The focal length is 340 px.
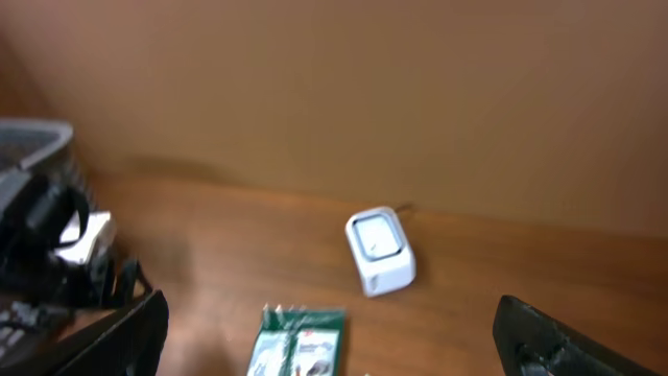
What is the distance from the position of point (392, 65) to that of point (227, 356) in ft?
1.741

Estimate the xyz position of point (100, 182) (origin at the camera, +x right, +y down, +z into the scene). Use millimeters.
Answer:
(-642, -14, 936)

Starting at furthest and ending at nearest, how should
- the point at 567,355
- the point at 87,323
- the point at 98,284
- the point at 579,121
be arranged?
the point at 87,323 → the point at 579,121 → the point at 98,284 → the point at 567,355

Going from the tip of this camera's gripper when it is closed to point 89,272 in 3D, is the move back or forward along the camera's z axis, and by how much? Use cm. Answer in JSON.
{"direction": "forward", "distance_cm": 31.3}

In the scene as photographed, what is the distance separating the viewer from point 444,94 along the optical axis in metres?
0.553

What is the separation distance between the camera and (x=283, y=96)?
648 mm

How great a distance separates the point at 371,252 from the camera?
1.848 feet

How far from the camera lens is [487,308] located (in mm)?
538

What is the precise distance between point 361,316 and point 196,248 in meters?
0.374

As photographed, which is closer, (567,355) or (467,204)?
(567,355)

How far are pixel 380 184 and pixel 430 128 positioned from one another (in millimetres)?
169

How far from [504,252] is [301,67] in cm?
49.8

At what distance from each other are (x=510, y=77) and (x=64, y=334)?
2.792 ft

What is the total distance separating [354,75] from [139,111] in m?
0.530

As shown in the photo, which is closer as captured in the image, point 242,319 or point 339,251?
point 242,319

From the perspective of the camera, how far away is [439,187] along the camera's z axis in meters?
0.677

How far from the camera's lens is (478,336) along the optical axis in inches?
19.89

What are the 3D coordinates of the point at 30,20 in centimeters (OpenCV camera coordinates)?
(-63.0, -35.0, 70.5)

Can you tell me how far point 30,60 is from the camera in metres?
0.778

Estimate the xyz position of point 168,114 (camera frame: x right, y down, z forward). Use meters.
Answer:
(-0.368, -0.166, 0.765)

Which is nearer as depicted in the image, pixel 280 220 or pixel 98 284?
pixel 98 284

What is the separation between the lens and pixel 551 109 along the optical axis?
1.696 ft

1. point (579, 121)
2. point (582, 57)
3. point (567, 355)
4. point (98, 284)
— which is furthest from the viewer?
point (579, 121)

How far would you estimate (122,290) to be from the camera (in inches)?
16.60

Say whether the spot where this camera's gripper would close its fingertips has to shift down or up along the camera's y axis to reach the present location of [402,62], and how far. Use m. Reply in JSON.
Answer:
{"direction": "up", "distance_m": 0.235}

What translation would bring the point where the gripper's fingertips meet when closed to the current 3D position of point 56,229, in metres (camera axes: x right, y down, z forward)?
(-0.286, 0.009, 0.255)

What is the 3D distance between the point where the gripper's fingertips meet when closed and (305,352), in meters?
0.447
